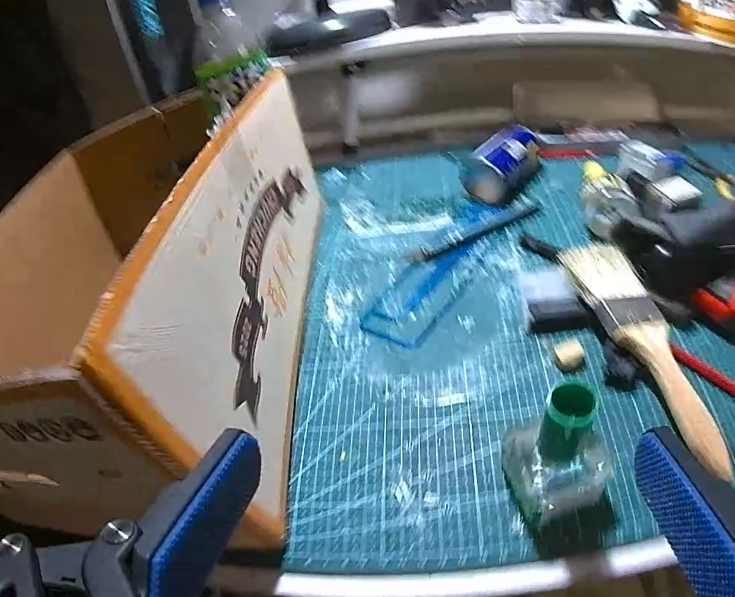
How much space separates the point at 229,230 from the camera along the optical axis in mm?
239

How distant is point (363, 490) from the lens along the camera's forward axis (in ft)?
0.765

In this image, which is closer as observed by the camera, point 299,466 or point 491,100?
point 299,466

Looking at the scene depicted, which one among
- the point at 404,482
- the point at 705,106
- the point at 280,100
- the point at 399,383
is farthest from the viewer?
the point at 705,106

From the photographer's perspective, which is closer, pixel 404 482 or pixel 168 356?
pixel 168 356

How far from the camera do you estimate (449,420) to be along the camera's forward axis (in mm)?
253

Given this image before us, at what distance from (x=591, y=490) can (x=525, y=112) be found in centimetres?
46.8

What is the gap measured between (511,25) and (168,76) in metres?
0.377

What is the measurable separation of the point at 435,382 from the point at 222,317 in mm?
136

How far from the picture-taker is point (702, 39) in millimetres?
343

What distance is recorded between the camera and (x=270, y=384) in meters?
0.258

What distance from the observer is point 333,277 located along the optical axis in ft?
1.233

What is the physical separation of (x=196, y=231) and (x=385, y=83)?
16.32 inches

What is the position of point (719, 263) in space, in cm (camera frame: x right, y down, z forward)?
(22.6, -2.4, 22.7)

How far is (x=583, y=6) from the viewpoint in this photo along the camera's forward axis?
418mm

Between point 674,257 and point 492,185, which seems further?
point 492,185

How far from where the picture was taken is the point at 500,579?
180mm

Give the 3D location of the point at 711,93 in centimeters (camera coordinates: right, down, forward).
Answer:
(46.3, -29.6, 44.5)

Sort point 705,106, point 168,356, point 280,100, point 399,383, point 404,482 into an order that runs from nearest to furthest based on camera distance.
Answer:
point 168,356
point 404,482
point 399,383
point 280,100
point 705,106

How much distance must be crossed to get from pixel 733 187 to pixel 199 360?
50.1 cm

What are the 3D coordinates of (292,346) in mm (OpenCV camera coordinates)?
(-52, 32, 309)

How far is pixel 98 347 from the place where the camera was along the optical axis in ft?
0.407

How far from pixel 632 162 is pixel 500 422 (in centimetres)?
28.8
